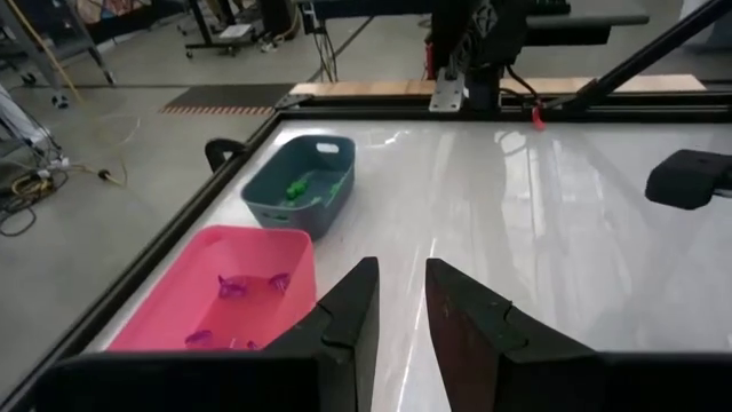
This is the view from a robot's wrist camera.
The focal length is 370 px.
In a per-half count of items, which half's total, left or right, does the pink bin @ (230, 287) add to?
Answer: Left
Hooking the pink bin @ (230, 287) and towing it leftward across the picture would take it which way, away from the centre or toward the centre?
Answer: Away from the centre
